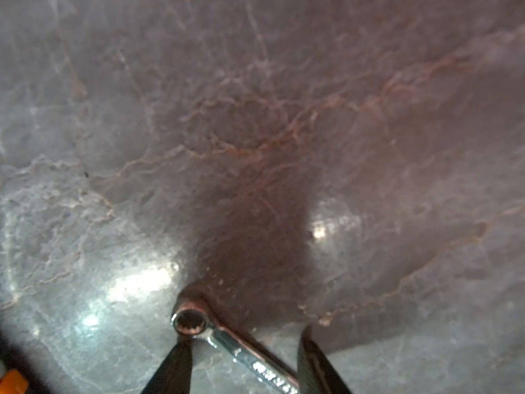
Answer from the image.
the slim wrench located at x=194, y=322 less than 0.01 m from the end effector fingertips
No
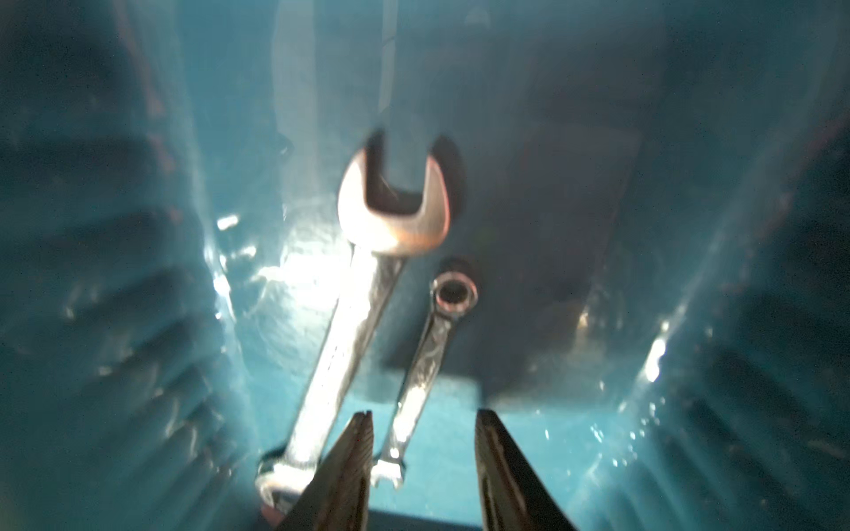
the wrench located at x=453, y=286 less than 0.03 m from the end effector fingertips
No
